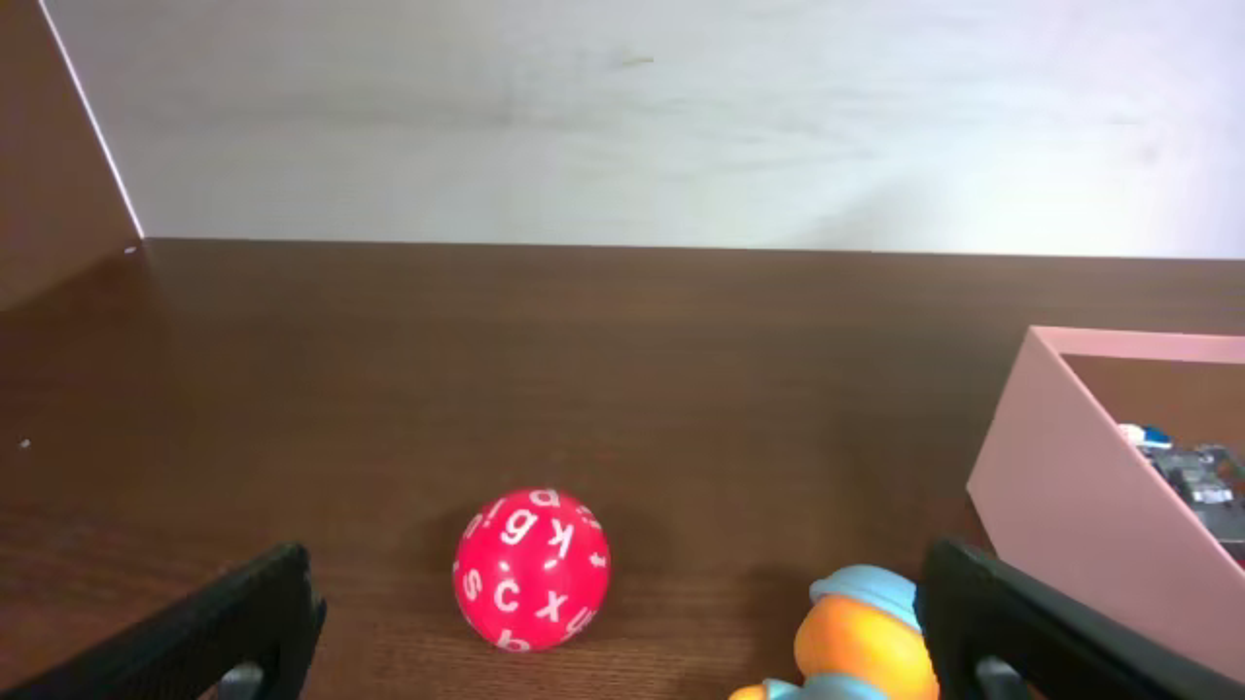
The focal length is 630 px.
Prompt: Which should a helper touch first if told to work through the objects from right to left in this photo, the blue cap at column 862, row 582 or the ball?
Response: the blue cap

Prompt: Would it be a mistake to describe the ball as being to the left of the blue cap at column 862, row 582 in this photo?
Response: no

